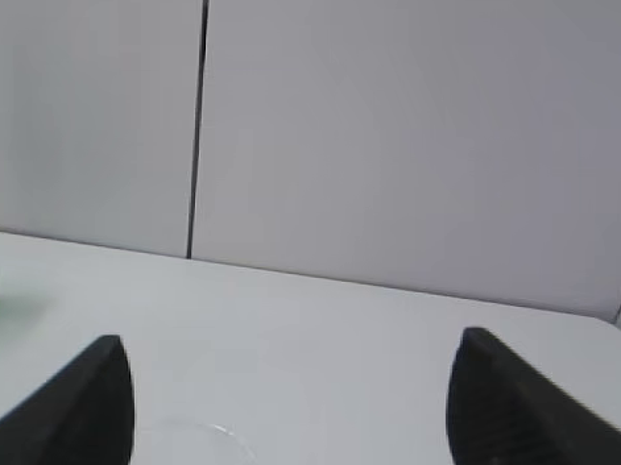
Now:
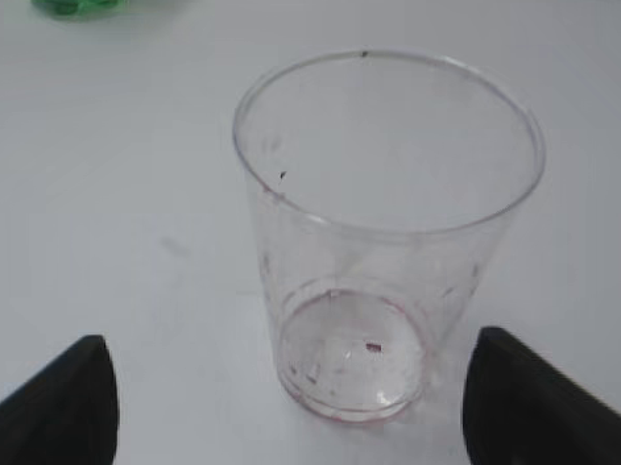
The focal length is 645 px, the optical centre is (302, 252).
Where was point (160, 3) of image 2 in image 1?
[22, 312]
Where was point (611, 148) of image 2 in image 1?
[361, 422]
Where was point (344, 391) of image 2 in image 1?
out of view
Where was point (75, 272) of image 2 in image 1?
out of view
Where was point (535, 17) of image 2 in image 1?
[314, 311]
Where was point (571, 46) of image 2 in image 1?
[338, 336]
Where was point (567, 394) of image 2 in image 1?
on the gripper
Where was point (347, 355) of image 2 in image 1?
out of view
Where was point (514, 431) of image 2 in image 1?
on the gripper
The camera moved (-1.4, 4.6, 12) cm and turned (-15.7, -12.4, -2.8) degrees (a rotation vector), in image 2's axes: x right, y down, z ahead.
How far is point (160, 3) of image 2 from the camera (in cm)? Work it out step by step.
Match in image 1: (22, 312)
Lens distortion: small
Corrected for the turn = (22, 312) rotated by (15.7, 12.4, 2.8) degrees = (176, 125)
Parallax in y = 125 - 3 = 122 px
Pixels from centre = 125 - 252 = -127 px
Depth = (focal length · move down - pixels from centre · move ahead) / parallax = (645 · 4.6 - (-127) · 12) / 122 = (2967 - (-1524)) / 122 = 4491 / 122 = 36.8 cm
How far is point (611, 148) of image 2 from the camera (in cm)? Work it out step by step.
Match in image 1: (361, 422)
Lens distortion: small
Corrected for the turn = (361, 422) rotated by (15.7, 12.4, 2.8) degrees = (499, 250)
Parallax in x = 499 - 611 = -112 px
Pixels from centre = 499 - 302 = 197 px
Depth = (focal length · move right - pixels from centre · move ahead) / parallax = (645 · (-1.4) - 197 · 12) / (-112) = (-903 - 2364) / (-112) = -3267 / (-112) = 29.2 cm
